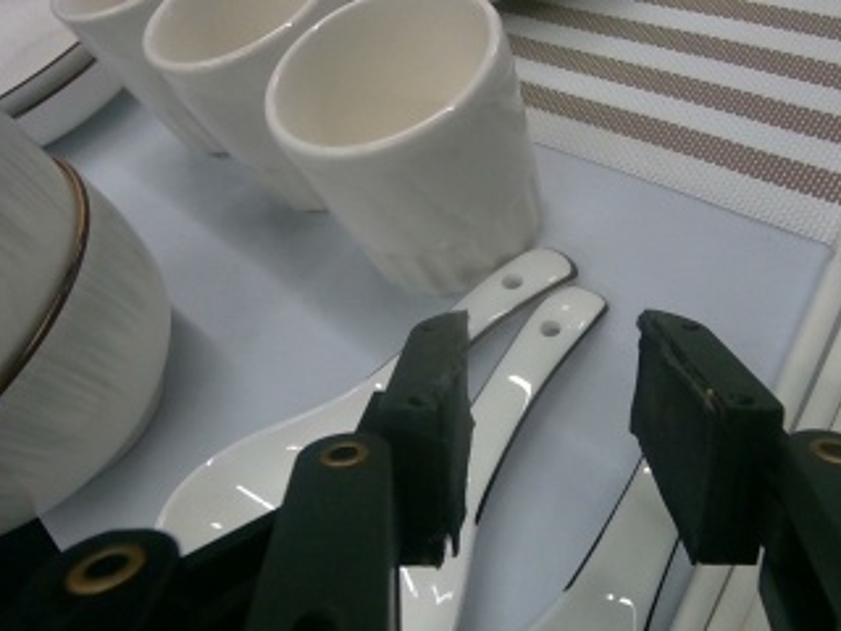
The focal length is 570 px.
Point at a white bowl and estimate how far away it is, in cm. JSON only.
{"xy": [61, 421], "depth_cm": 13.6}
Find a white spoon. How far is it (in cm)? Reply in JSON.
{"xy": [232, 487], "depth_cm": 15.3}
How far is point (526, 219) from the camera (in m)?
0.173
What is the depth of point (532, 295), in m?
0.164
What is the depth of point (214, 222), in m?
0.229
